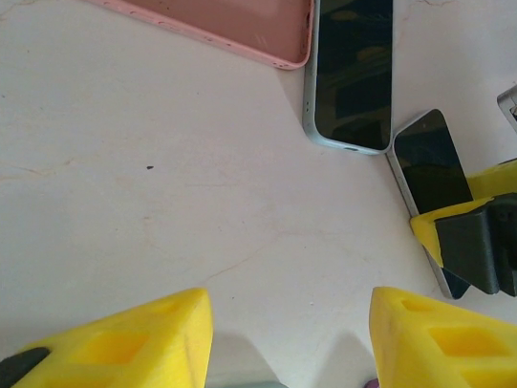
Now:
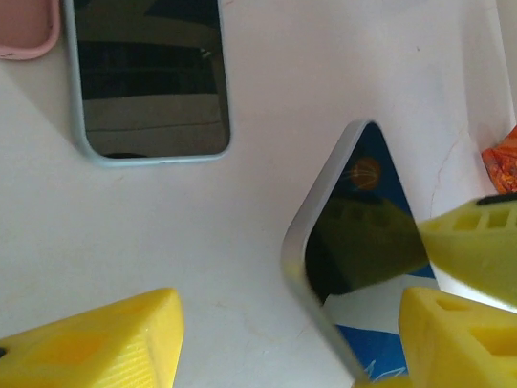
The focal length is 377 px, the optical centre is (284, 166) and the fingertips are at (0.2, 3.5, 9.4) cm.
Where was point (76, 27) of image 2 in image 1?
[318, 52]
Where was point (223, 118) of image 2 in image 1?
[387, 126]
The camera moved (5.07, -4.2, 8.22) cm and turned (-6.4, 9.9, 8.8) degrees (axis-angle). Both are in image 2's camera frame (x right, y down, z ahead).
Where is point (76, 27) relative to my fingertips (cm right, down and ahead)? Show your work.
Same point in image 1: (318, 52)
Lens distortion: small
With the camera's turn undone = (318, 52) rotated by (6.4, -9.9, -8.8) degrees = (231, 5)
Parallax in x = 231 − 76 = 155 px
Pixels from centre = 231 − 284 = -53 px
Depth = (focal length × move right − pixels from centre × move ahead) / parallax = (377 × 5.07 − (-53) × 8.22) / 155 = (1911.39 − (-435.66)) / 155 = 2347.05 / 155 = 15.1 cm
Right of the camera = (x − centre x) × depth / focal length = (76 − 284) × 15.1 / 377 = -8.3 cm
Down from the camera = (y − centre y) × depth / focal length = (27 − 166) × 15.1 / 377 = -5.6 cm
Offset = (right, down, depth) − fingertips = (-8.3, -5.6, 15.1) − (0.2, 3.5, 9.4) = (-8.5, -9.1, 5.7) cm
If I closed now, would that point be between the fingertips? no
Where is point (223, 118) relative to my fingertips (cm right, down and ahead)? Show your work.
Same point in image 1: (387, 126)
Lens distortion: small
With the camera's turn undone = (387, 126) rotated by (6.4, -9.9, -8.8) degrees = (311, 74)
Parallax in x = 311 − 223 = 88 px
Pixels from centre = 311 − 284 = 27 px
Depth = (focal length × move right − pixels from centre × move ahead) / parallax = (377 × 5.07 − 27 × 8.22) / 88 = (1911.39 − 221.94) / 88 = 1689.45 / 88 = 19.2 cm
Right of the camera = (x − centre x) × depth / focal length = (223 − 284) × 19.2 / 377 = -3.1 cm
Down from the camera = (y − centre y) × depth / focal length = (118 − 166) × 19.2 / 377 = -2.4 cm
Offset = (right, down, depth) − fingertips = (-3.1, -2.4, 19.2) − (0.2, 3.5, 9.4) = (-3.3, -5.9, 9.8) cm
If I closed now, would that point be between the fingertips? no
